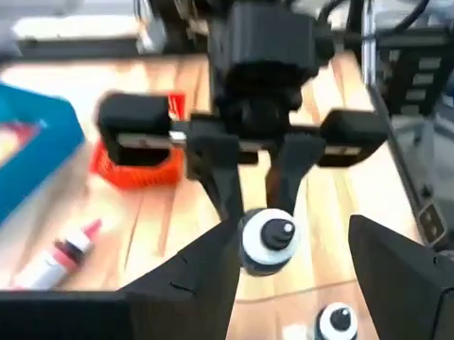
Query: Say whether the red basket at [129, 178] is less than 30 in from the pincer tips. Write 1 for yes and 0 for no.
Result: 1
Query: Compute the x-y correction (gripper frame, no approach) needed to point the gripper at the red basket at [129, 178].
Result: left: 7.8 in, down: 3.5 in
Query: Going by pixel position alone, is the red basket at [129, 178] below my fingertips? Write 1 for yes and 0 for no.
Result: 0
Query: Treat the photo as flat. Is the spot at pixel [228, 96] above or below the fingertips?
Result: above
